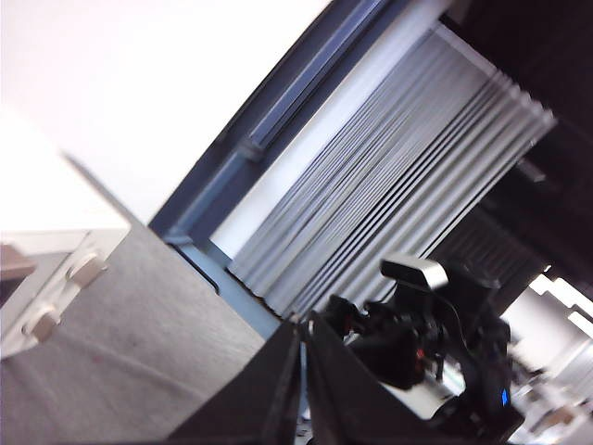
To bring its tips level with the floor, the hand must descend 0.343 meters.
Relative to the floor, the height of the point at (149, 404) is 0.000 meters.
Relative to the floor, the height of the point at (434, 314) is 0.352 meters.
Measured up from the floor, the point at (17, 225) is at 0.207 meters.
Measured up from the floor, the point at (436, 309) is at 0.357 meters.
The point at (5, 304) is 0.109 meters above the floor.
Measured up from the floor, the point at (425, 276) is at 0.374 meters.
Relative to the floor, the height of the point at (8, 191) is 0.208 meters.
